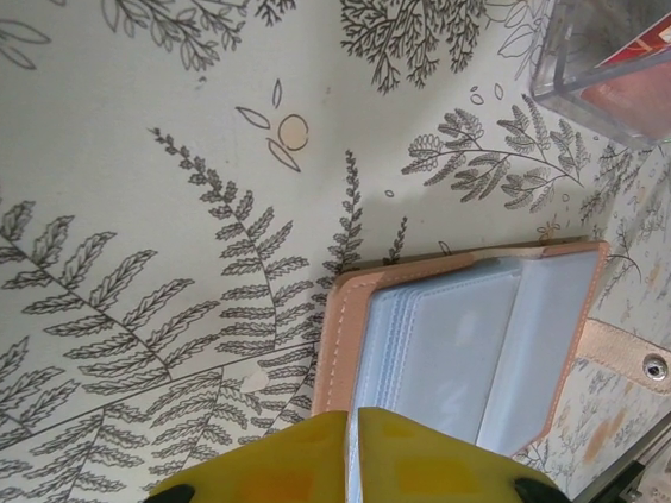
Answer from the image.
What's the spatial distance between the spot at pixel 14,203 and the spot at pixel 123,483? (Unit: centimeters)
Answer:
About 6 cm.
What's the spatial distance between the spot at pixel 656,13 and the spot at pixel 444,454? (Unit: centimeters)
Answer:
About 14 cm.
What's the spatial distance between the spot at pixel 399,49 and the spot at pixel 575,43? (Unit: centimeters)
Answer:
About 8 cm.
Tell me the distance from the camera to the spot at pixel 444,454. (Unit: centimeters)
Answer:
About 7 cm from the camera.
Say the depth of the spot at pixel 575,43. (Unit: centimeters)
Answer:
I'd estimate 15 cm.
is the spot at pixel 14,203 behind the spot at pixel 399,49 depth-wise
(Y/N)
Answer:
N
Ranking the spot at pixel 656,13 and the spot at pixel 123,483 by distance from the camera, which comes out farther?
Answer:
That would be the spot at pixel 656,13.
